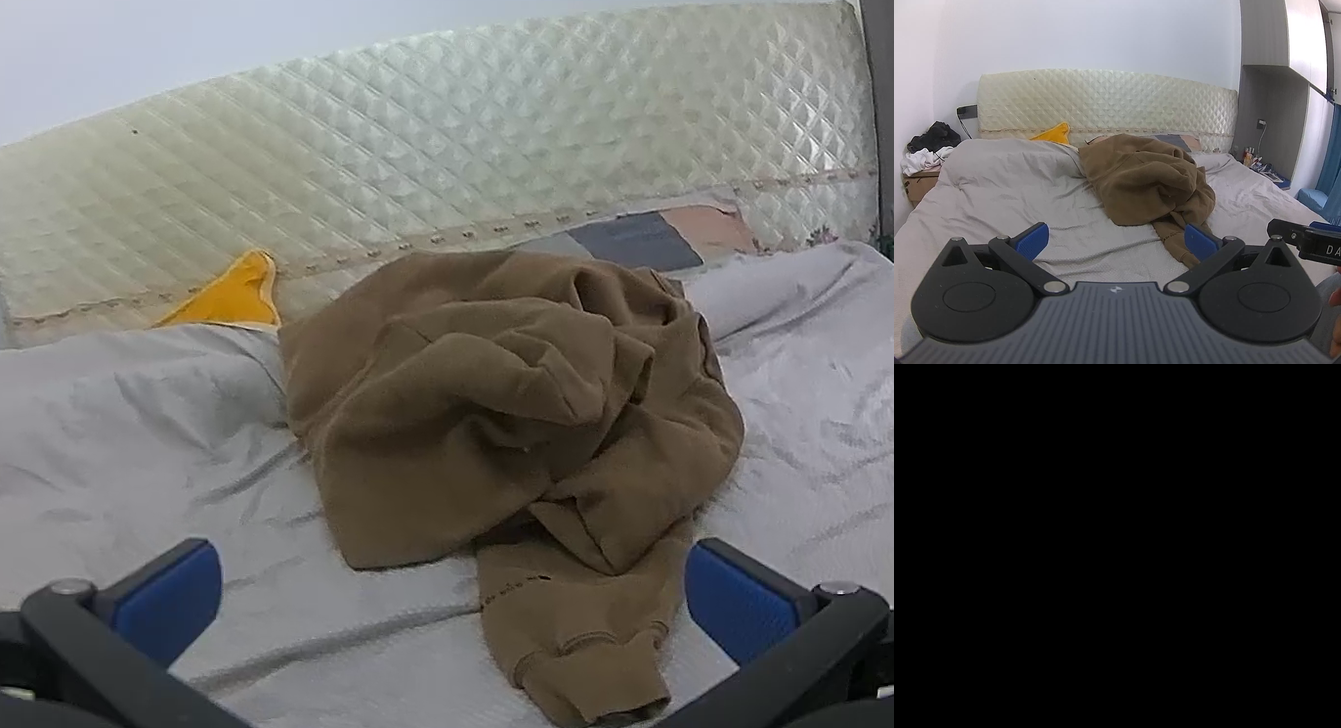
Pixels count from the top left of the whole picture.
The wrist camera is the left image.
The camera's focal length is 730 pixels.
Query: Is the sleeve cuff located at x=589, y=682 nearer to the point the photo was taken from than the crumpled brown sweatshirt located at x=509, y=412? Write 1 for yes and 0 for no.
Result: 1
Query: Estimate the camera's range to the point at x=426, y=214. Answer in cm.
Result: Somewhere near 119 cm.
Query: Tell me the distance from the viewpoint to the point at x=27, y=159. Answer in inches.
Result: The point at x=27, y=159 sits about 44 in away.
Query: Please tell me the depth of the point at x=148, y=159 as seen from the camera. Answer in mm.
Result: The point at x=148, y=159 sits about 1122 mm away.
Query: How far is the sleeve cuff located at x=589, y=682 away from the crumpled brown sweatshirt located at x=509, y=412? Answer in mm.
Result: It comes to 218 mm.
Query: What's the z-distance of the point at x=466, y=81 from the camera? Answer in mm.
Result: The depth is 1128 mm.
